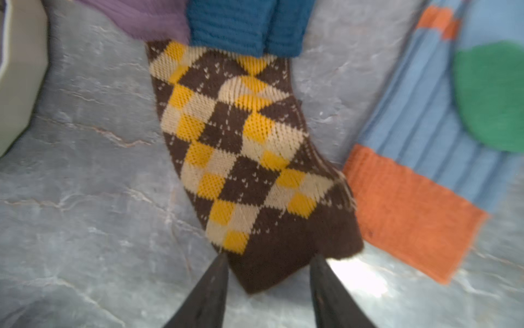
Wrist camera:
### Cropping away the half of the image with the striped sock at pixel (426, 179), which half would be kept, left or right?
left

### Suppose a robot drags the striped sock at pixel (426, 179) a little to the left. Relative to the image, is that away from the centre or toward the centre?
toward the centre

